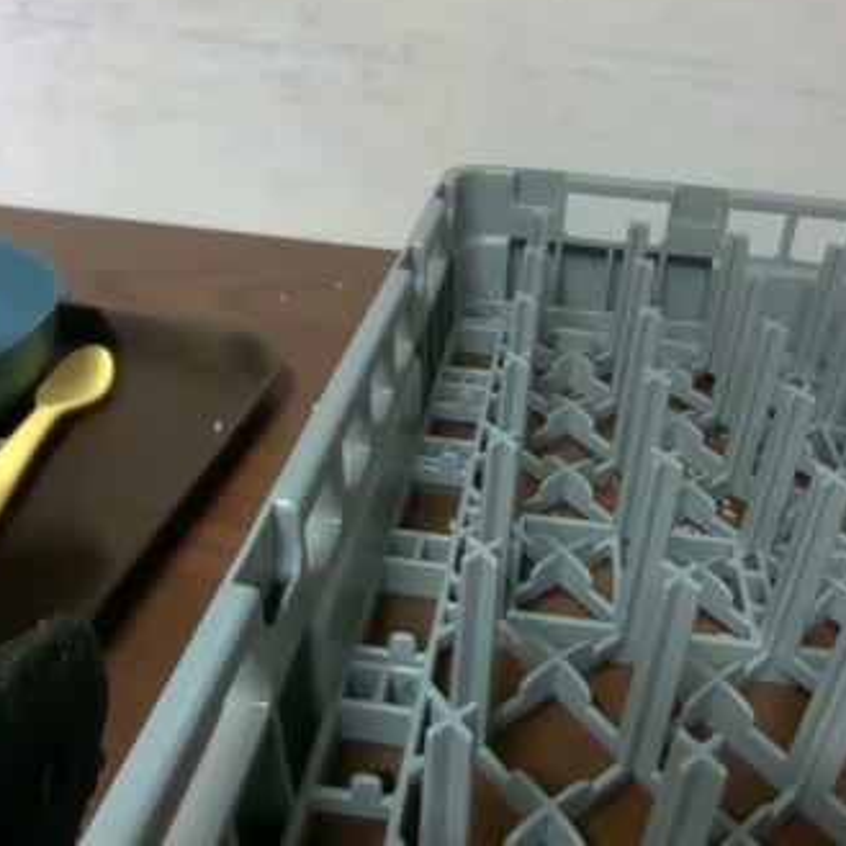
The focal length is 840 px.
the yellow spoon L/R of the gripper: Left.
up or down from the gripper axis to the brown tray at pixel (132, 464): Down.
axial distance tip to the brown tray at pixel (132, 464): 26.0 cm.
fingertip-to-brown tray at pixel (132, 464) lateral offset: 17.1 cm left.
